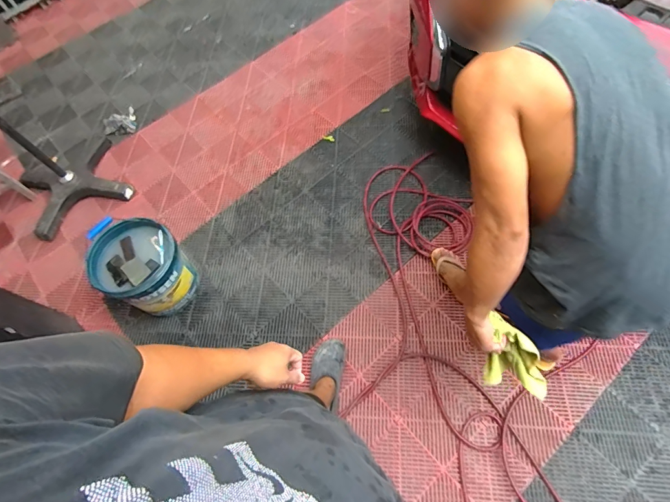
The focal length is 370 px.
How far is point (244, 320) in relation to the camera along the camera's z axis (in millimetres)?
1539

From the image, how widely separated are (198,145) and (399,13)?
1.608 meters

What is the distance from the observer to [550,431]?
1.232 meters

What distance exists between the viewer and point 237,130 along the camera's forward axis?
2070 mm

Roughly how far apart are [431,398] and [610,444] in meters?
0.570

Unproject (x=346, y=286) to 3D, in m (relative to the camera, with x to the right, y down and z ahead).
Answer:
(0.050, 0.146, 1.555)

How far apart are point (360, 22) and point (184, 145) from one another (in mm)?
1448

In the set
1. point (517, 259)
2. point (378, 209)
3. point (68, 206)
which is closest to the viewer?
point (517, 259)

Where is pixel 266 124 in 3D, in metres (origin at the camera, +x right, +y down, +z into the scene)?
(-0.382, -0.708, 2.097)

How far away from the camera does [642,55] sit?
2.108 feet

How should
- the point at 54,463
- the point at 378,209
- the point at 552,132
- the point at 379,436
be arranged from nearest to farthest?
the point at 54,463, the point at 552,132, the point at 379,436, the point at 378,209

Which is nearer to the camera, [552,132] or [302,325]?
[552,132]

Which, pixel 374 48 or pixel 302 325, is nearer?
pixel 302 325

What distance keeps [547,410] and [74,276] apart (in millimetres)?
2116

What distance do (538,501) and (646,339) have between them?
0.706m

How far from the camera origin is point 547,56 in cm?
56.1

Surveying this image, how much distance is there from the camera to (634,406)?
4.125 ft

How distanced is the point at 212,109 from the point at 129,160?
21.55 inches

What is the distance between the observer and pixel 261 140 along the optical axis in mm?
2030

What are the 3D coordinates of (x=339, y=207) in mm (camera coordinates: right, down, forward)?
(23, -204, 1747)

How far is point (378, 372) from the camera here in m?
1.369

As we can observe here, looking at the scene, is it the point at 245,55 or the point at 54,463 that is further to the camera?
the point at 245,55

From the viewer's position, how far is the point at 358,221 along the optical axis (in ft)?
5.568
